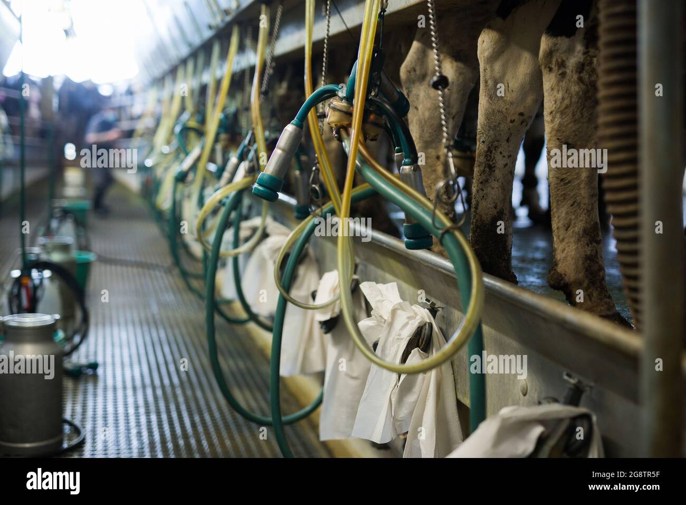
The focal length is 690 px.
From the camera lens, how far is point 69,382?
3475mm

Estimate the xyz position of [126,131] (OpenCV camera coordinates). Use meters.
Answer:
(-4.50, -2.50, 14.41)

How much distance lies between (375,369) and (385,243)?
0.44 m

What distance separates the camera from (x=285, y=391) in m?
3.47

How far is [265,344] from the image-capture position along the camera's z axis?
13.5ft

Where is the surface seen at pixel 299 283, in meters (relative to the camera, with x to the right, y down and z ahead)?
(-0.19, 0.14, 3.11)

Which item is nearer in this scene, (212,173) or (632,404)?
(632,404)

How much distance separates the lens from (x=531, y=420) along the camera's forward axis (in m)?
1.29

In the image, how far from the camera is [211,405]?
3.18 metres

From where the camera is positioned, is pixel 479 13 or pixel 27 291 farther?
pixel 27 291

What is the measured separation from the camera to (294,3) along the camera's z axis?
10.5 ft

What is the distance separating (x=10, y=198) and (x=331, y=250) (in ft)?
24.3

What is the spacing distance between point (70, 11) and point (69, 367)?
2.52 metres

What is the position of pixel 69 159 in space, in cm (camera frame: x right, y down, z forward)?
(-472, -161, 1200)

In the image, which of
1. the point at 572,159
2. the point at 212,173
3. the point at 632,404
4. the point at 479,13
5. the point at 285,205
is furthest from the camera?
the point at 212,173

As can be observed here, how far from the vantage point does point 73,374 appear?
352 centimetres

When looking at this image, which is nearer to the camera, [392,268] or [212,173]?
[392,268]

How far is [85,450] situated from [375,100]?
185cm

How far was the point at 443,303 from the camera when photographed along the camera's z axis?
6.63 ft

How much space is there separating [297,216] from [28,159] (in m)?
9.06

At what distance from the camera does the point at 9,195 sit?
29.2ft

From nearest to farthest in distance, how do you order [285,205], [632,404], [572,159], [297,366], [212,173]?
[632,404]
[572,159]
[297,366]
[285,205]
[212,173]

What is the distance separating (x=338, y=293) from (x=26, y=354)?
116cm
